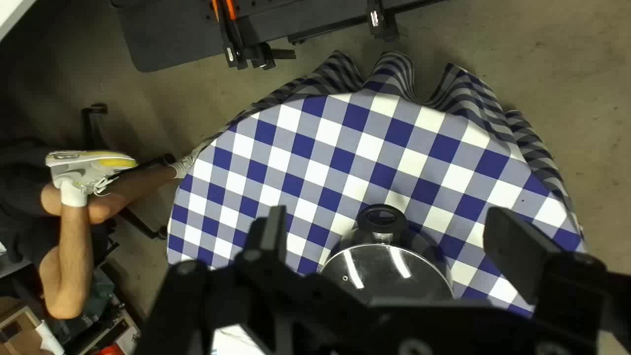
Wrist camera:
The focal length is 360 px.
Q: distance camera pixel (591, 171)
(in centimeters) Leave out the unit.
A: 122.4
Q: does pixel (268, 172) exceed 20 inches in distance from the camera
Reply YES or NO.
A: YES
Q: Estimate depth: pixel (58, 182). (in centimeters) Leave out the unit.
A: 110.8
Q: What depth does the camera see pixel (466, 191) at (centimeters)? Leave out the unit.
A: 64.1
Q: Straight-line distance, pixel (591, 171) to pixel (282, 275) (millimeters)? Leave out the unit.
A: 1461
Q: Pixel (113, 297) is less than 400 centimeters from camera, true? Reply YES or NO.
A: YES
